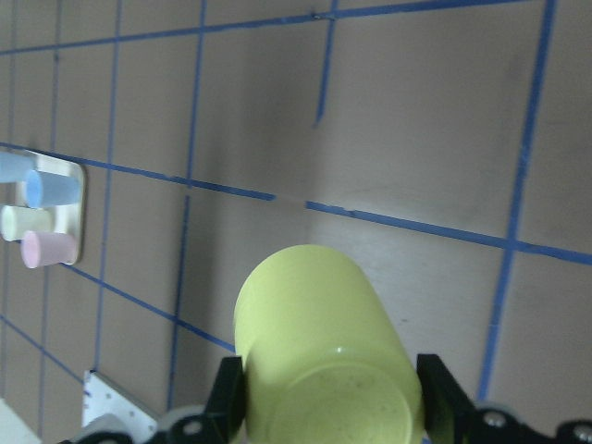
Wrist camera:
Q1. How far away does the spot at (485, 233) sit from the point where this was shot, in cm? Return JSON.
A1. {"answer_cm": 44.0}

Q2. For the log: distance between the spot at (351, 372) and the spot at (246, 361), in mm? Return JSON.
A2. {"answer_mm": 41}

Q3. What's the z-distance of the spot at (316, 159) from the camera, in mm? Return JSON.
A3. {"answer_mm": 559}

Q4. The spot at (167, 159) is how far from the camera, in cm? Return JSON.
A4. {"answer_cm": 73.9}

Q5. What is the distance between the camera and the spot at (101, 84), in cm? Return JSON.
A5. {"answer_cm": 85.2}

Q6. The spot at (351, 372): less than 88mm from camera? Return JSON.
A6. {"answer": false}

